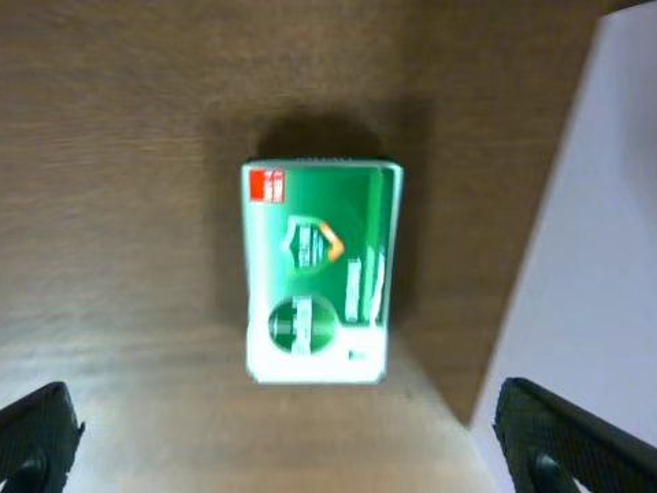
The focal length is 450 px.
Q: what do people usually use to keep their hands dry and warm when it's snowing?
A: gloves or mittens
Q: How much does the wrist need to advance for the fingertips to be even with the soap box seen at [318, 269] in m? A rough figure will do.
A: 0.07 m
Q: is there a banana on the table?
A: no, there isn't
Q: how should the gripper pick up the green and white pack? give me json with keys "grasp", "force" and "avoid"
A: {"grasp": "close the fingers on its two long sides", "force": "gentle but firm", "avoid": "crushing or denting the packaging"}
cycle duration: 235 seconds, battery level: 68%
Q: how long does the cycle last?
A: the cycle lasts 235 seconds.
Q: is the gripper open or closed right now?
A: it's open
